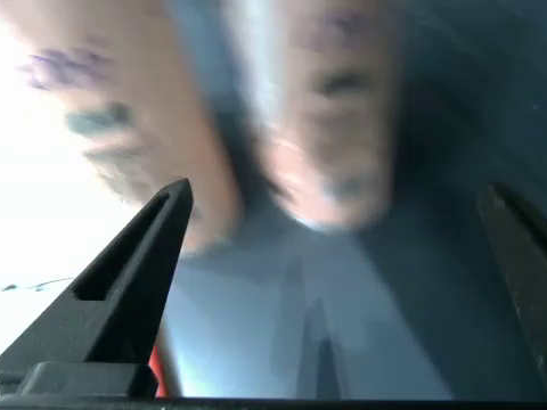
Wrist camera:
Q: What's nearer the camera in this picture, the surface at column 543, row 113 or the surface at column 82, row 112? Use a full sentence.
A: Of the surface at column 82, row 112 and the surface at column 543, row 113, the one nearer the lens is the surface at column 82, row 112.
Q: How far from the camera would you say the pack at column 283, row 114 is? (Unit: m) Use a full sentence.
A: The pack at column 283, row 114 appears at a camera distance of 0.193 m.
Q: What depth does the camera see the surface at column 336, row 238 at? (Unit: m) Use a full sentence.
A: From the lens, the surface at column 336, row 238 is about 0.261 m away.
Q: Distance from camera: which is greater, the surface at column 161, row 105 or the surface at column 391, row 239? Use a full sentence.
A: Between the surface at column 161, row 105 and the surface at column 391, row 239, the one lying at greater depth is the surface at column 391, row 239.
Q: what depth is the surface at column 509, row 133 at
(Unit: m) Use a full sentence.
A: The camera is separated from the surface at column 509, row 133 by 0.270 m.
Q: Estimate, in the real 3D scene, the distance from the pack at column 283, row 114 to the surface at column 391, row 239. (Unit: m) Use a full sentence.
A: Taking depth into account, the pack at column 283, row 114 and the surface at column 391, row 239 are 0.124 m apart.
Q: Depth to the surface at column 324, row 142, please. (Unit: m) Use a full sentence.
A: Measured from the camera, the surface at column 324, row 142 is 0.202 m away.
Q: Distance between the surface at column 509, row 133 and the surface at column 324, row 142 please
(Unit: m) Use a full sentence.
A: The straight-line distance between the surface at column 509, row 133 and the surface at column 324, row 142 is 0.166 m.
